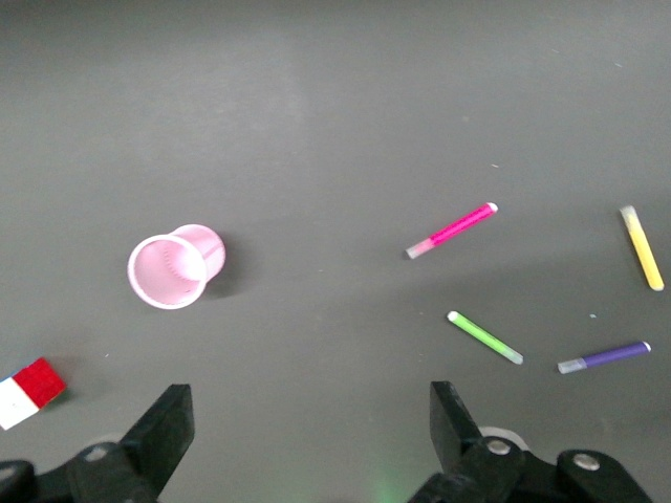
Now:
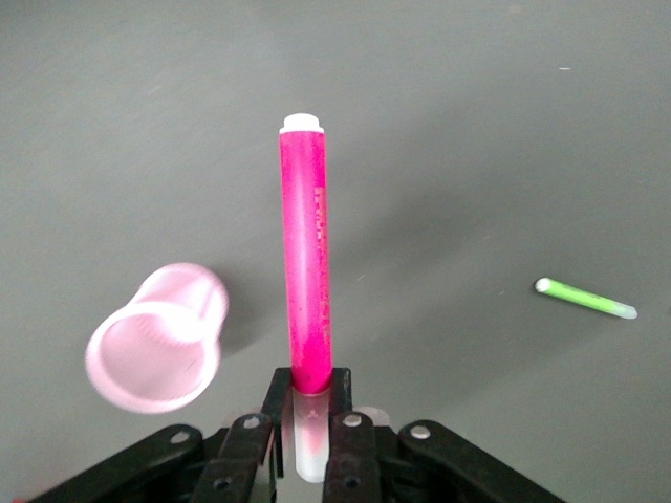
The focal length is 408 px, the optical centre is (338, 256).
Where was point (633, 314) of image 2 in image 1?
[519, 361]
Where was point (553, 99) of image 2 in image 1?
[483, 184]
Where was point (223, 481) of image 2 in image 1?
on the gripper
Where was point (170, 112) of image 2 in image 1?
[225, 128]
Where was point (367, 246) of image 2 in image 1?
[330, 250]
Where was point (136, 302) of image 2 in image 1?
[168, 235]
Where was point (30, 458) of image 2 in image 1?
[64, 329]
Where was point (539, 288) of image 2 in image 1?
[449, 317]
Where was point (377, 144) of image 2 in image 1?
[353, 182]
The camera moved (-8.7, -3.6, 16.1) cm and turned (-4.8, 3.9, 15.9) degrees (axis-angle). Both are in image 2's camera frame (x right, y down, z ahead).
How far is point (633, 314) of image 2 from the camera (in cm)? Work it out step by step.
Match in image 1: (519, 361)
Lens distortion: small
Corrected for the turn = (519, 361) rotated by (4.8, -3.9, -15.9) degrees = (501, 276)
Disparity in x = 501 - 633 = -132 px
Pixels from centre = 501 - 338 = 163 px
Depth = (focal length * move right - pixels from centre * move ahead) / disparity = (408 * (-8.7) - 163 * 16.1) / (-132) = (-3549.6 - 2624.3) / (-132) = -6173.9 / (-132) = 46.8 cm
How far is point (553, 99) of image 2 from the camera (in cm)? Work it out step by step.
Match in image 1: (483, 184)
Lens distortion: small
Corrected for the turn = (483, 184) rotated by (4.8, -3.9, -15.9) degrees = (426, 117)
Disparity in x = 426 - 553 = -127 px
Pixels from centre = 426 - 338 = 88 px
Depth = (focal length * move right - pixels from centre * move ahead) / disparity = (408 * (-8.7) - 88 * 16.1) / (-127) = (-3549.6 - 1416.8) / (-127) = -4966.4 / (-127) = 39.1 cm
